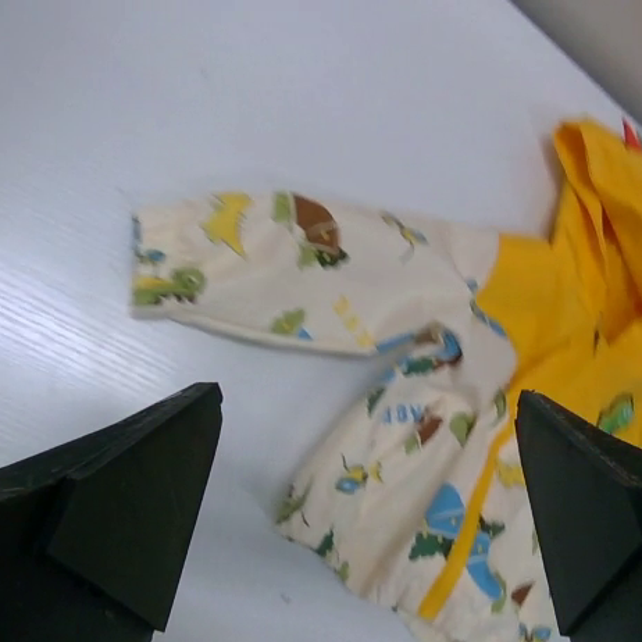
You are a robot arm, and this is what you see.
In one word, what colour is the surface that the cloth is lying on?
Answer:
White
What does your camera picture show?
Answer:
It shows a small cream and yellow garment with a colourful cartoon print lying on a white surface, with two dark gripper fingers at the lower edges.
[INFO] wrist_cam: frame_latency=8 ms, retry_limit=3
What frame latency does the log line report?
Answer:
The log line reports a frame latency of 8 ms.
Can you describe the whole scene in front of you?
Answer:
A cream-coloured garment printed with small green, blue, brown and yellow cartoon pictures is spread on a pale surface, with one sleeve stretched out to the left. Yellow fabric forms its upper part and is bunched up on the right, and a yellow strip runs down the front. Two dark gripper fingers reach in from the lower left and lower right.
does the yellow strip at 478,521 fall within 100 mm of gripper tips
Return a boolean.
Answer:
False
